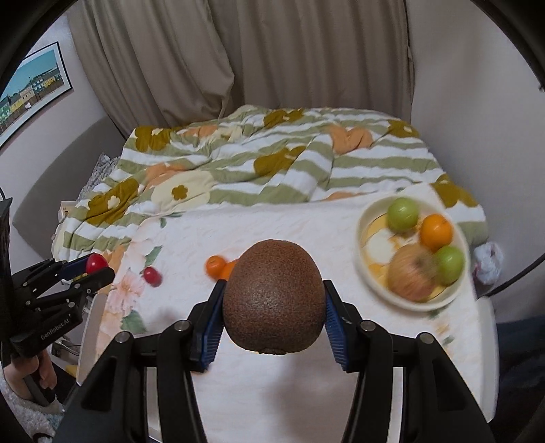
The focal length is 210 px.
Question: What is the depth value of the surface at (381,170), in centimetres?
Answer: 66.2 cm.

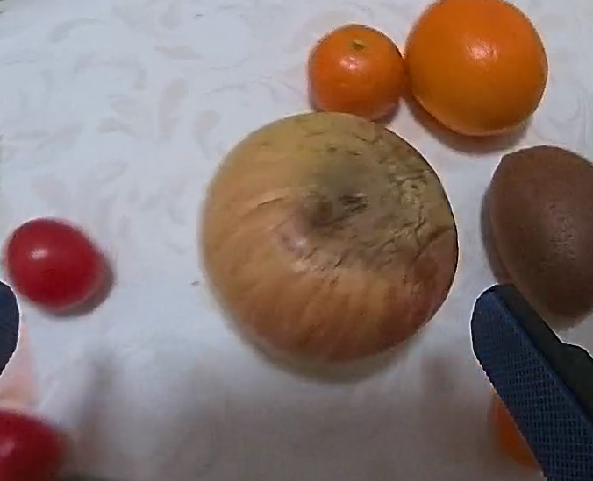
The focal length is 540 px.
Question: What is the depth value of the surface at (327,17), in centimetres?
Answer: 22.5 cm.

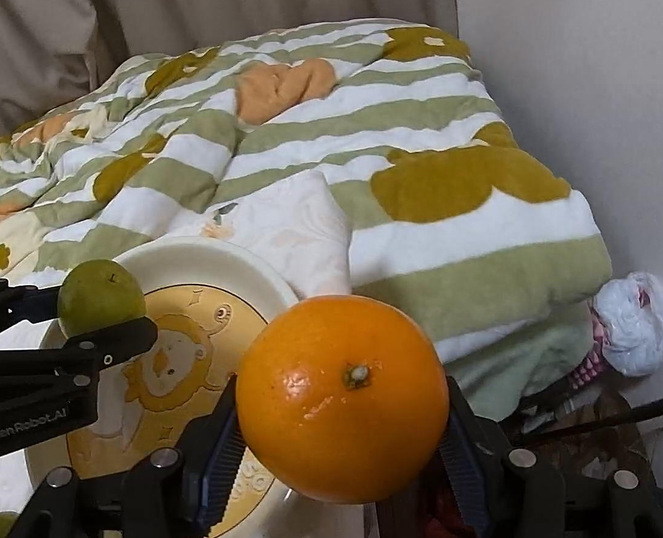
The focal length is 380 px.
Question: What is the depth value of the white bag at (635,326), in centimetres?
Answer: 40.8 cm.

